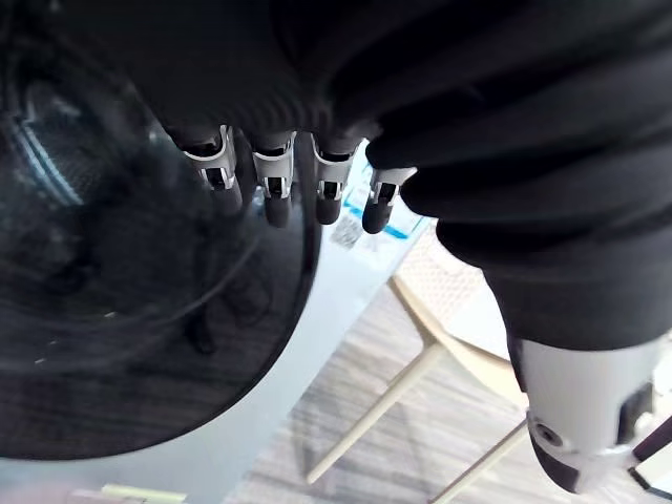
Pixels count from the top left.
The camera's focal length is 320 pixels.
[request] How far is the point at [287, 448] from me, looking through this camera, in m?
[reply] approximately 0.687 m
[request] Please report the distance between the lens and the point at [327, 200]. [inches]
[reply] approximately 6.2 in
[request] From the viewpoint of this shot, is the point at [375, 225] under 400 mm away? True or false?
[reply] true
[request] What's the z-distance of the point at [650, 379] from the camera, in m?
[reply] approximately 0.080 m
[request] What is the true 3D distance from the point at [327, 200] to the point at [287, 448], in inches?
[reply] approximately 27.3 in
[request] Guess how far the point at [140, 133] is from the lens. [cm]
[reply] approximately 20.6 cm
